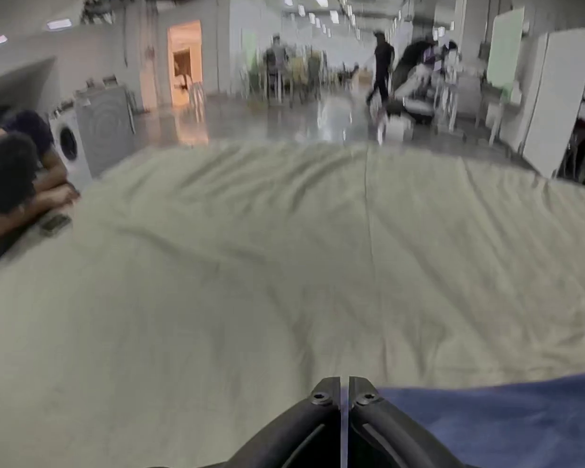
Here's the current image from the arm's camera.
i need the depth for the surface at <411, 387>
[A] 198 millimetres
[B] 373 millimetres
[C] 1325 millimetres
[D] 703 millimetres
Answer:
A
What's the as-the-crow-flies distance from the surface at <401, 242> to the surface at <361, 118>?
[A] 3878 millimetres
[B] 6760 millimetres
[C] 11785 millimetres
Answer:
A
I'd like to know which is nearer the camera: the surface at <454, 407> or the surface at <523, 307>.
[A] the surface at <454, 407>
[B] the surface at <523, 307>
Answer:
A
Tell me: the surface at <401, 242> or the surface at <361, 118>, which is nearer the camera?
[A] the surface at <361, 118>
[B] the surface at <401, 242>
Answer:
B
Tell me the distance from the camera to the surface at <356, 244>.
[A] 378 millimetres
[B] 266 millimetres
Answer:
A
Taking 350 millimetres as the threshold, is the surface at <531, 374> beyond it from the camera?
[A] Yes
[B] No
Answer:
B
